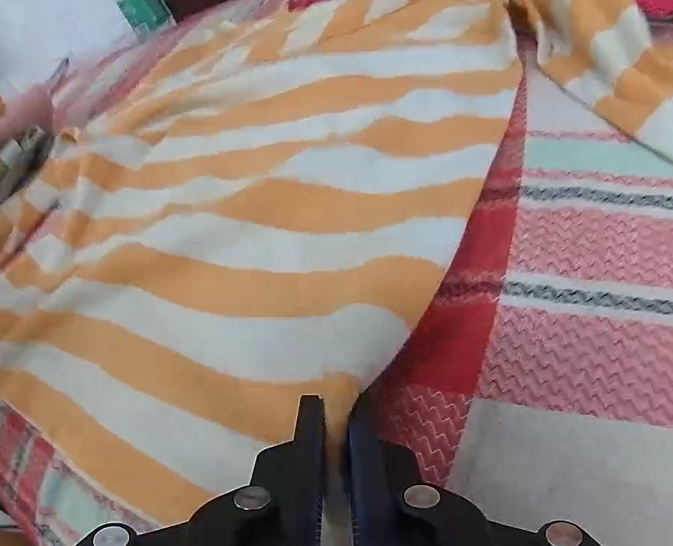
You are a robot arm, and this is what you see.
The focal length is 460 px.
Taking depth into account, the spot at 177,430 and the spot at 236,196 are 111 mm apart.
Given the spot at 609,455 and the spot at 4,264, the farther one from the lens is the spot at 4,264.
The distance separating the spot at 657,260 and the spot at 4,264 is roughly 442 mm.
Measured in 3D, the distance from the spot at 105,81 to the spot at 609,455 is 672 mm.
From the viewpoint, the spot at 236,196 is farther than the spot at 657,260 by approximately 79 mm.
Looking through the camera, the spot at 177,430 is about 146 mm away.
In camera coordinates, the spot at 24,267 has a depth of 268 mm.
